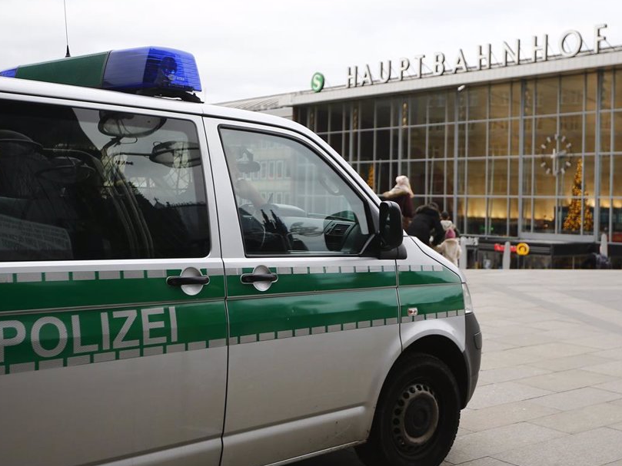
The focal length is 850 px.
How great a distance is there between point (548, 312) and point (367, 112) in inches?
1345

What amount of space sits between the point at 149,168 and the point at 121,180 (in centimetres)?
15

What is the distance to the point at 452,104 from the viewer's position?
3995 cm

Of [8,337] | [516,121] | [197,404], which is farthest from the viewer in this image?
[516,121]

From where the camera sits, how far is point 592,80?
33.9 meters

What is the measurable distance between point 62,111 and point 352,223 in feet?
5.43

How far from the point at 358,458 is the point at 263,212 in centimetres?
179

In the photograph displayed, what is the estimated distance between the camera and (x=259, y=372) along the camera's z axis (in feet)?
12.6

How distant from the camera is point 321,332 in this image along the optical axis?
13.4 ft

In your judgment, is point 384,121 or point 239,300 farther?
point 384,121

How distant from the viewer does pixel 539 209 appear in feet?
119

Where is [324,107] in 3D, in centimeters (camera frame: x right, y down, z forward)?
(73, -705, 4721)

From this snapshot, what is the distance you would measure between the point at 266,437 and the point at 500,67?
34758 mm

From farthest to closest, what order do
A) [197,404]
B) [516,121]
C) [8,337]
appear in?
[516,121] → [197,404] → [8,337]

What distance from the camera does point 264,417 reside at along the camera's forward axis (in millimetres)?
3918

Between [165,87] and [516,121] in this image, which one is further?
[516,121]

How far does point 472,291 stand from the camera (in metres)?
13.3

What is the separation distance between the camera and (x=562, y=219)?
35207 millimetres

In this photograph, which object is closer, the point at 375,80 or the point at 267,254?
the point at 267,254

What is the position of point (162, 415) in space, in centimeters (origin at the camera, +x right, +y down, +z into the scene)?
(-60, 74, 353)

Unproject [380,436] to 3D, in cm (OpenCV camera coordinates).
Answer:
(37, 108, 450)

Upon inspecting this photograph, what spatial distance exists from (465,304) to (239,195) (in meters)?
1.73

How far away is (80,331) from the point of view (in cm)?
325
